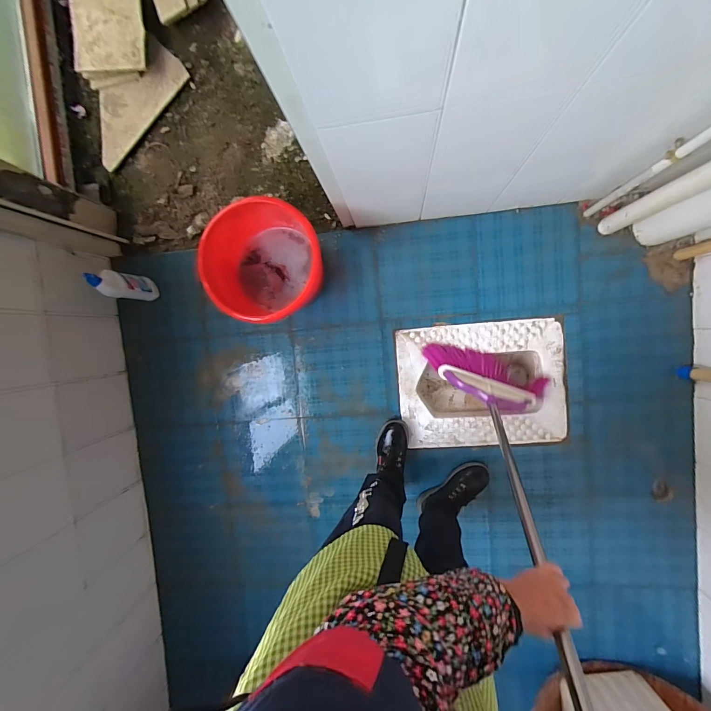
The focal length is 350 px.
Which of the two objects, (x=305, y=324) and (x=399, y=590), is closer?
(x=399, y=590)

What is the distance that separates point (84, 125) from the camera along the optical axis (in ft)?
4.17

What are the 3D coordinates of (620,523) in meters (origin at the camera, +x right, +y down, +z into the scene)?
(0.779, 0.495, 1.015)

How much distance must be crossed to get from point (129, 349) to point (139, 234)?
1.316ft

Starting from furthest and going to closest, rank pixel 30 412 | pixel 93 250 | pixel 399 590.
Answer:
pixel 93 250 > pixel 30 412 > pixel 399 590

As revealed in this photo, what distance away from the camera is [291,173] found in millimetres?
1144

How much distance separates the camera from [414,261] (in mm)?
1067

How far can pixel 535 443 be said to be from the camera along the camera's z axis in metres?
1.06

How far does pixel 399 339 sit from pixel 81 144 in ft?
4.49

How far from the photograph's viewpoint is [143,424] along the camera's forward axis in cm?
119.6

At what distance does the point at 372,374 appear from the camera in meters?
1.11

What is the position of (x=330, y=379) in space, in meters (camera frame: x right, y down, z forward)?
(-0.083, 0.077, 1.124)

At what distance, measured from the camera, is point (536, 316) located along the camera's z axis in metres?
1.02

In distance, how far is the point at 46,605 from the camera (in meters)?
0.91

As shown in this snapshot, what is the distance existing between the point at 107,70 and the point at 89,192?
406 millimetres

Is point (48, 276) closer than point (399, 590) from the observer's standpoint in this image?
No

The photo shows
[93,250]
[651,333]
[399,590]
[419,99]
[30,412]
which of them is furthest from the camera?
[93,250]

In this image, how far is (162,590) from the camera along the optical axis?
1.24m

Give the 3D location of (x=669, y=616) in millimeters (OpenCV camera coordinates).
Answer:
(933, 775, 1026)

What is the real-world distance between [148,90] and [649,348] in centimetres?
180.1

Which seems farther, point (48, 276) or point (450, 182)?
point (48, 276)

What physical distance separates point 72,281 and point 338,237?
2.818 ft

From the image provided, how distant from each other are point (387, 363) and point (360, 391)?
12.7cm
